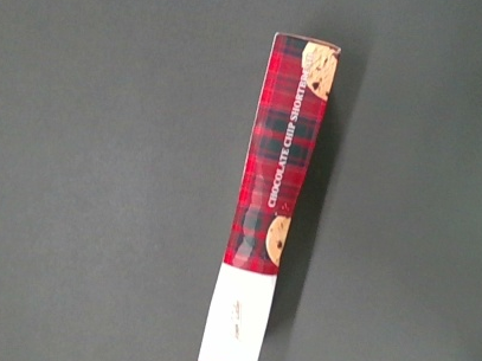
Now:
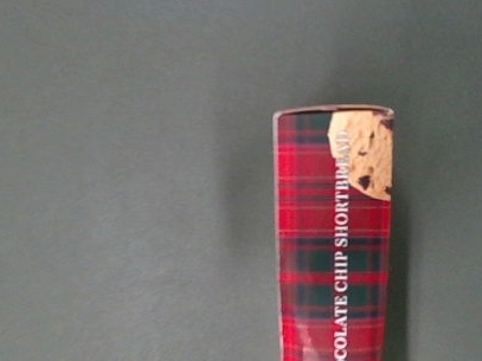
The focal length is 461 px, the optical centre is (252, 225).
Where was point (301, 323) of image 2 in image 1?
[259, 160]
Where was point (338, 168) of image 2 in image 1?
[302, 74]
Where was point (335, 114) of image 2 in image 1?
[309, 43]
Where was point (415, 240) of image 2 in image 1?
[338, 157]
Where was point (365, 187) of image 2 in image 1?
[315, 89]
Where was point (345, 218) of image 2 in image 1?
[299, 104]
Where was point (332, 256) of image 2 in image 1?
[286, 124]
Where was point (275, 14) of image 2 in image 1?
out of view
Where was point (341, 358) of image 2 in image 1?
[277, 185]
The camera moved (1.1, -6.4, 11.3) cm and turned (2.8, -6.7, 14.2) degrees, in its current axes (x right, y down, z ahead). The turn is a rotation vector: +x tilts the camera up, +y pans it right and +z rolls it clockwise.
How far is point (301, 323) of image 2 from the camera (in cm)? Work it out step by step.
Same point in image 1: (259, 160)
Lens distortion: small
Corrected for the turn = (259, 160) rotated by (-2.8, 6.7, -14.2) degrees = (299, 176)
Disparity in y = 176 - 323 = -147 px
Pixels from centre = 176 - 225 = -49 px
Depth = (focal length * move down - pixels from centre * move ahead) / disparity = (461 * (-6.4) - (-49) * 11.3) / (-147) = (-2950.4 - (-553.7)) / (-147) = -2396.7 / (-147) = 16.3 cm
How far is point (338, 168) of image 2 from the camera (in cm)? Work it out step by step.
Same point in image 1: (302, 74)
Lens distortion: small
Corrected for the turn = (302, 74) rotated by (-2.8, 6.7, -14.2) degrees = (320, 82)
Disparity in y = 82 - 168 = -86 px
Pixels from centre = 82 - 225 = -143 px
Depth = (focal length * move down - pixels from centre * move ahead) / disparity = (461 * (-6.4) - (-143) * 11.3) / (-86) = (-2950.4 - (-1615.9)) / (-86) = -1334.5 / (-86) = 15.5 cm
